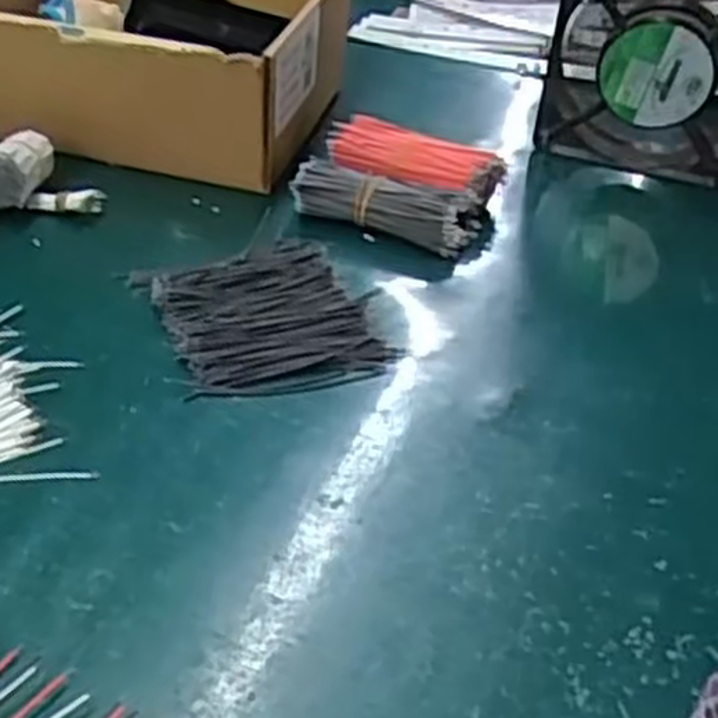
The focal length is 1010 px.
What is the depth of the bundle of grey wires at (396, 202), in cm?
54.7
